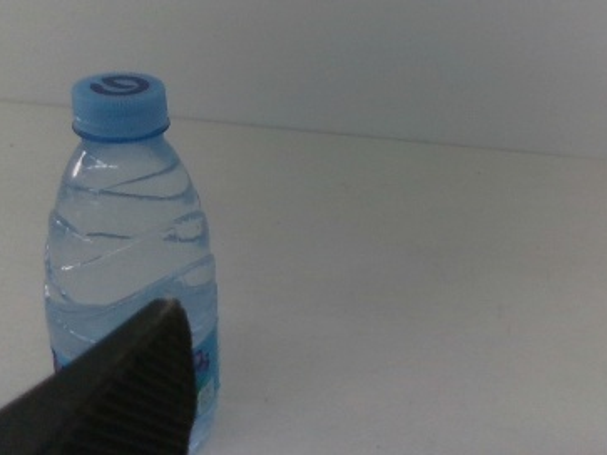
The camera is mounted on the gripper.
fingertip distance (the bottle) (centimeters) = 18.3
